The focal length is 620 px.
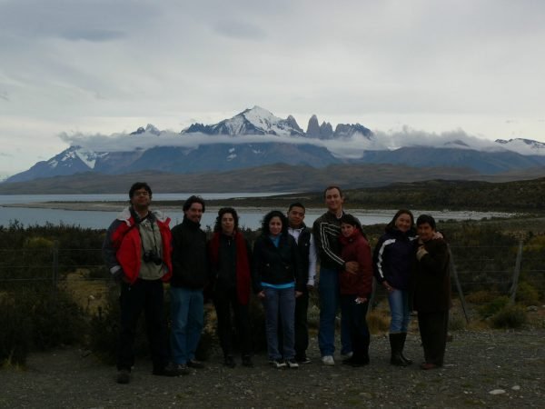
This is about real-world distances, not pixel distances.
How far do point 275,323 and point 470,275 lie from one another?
8.64m

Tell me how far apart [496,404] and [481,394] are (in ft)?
0.82

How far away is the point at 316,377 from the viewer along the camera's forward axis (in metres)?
6.49

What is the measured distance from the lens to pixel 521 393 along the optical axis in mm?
5879

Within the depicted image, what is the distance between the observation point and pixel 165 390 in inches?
236

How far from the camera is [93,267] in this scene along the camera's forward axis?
51.5ft

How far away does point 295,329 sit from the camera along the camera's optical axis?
7148 mm

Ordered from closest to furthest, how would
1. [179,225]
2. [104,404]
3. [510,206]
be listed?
[104,404] → [179,225] → [510,206]

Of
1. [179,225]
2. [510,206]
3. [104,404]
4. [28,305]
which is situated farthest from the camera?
[510,206]

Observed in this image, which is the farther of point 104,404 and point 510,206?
point 510,206

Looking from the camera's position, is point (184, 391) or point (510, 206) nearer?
point (184, 391)

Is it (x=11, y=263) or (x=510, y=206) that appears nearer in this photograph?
(x=11, y=263)

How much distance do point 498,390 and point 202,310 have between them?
311 centimetres

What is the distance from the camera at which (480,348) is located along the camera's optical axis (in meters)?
8.02

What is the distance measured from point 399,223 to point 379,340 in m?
2.66

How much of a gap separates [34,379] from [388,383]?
3.65m

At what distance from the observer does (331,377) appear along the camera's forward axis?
6.48 metres

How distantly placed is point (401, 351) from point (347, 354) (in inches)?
27.5

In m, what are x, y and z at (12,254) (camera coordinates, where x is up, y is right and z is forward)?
(-1.12, -5.88, 14.08)

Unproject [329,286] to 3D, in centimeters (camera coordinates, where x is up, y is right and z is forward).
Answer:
(-92, 63, 696)

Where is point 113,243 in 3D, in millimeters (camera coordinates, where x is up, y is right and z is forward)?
(-381, -1573, 6152)

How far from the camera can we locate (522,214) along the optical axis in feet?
167

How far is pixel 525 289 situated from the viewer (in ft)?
41.4
